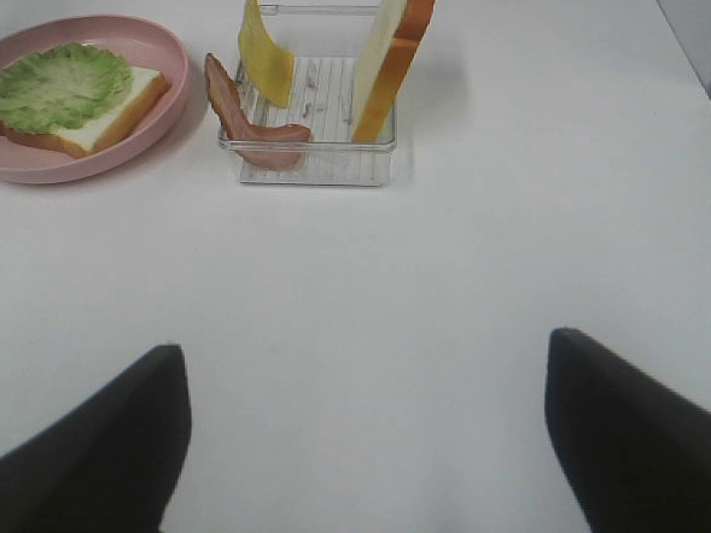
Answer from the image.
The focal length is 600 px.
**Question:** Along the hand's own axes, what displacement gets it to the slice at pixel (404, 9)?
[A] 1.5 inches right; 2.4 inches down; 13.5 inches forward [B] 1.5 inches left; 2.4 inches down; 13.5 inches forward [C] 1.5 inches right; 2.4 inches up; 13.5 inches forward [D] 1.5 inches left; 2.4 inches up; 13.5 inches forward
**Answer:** [C] 1.5 inches right; 2.4 inches up; 13.5 inches forward

